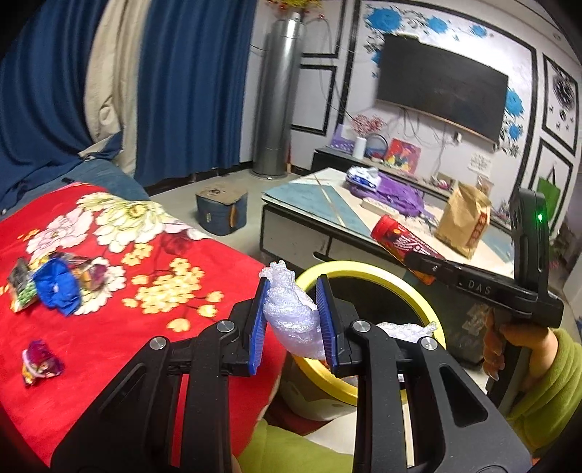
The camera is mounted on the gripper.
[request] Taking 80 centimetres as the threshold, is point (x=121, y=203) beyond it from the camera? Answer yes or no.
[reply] no
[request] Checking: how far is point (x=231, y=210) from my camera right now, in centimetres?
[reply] 127.3 centimetres from the camera.
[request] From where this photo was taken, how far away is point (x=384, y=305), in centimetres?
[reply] Point (x=384, y=305) sits about 40.2 centimetres away.
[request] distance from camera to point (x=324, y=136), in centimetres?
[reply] 222.7 centimetres, roughly.
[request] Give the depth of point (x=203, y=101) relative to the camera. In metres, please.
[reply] Estimated at 1.626 metres.
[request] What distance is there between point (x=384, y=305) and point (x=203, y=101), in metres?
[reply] The distance is about 2.026 metres.
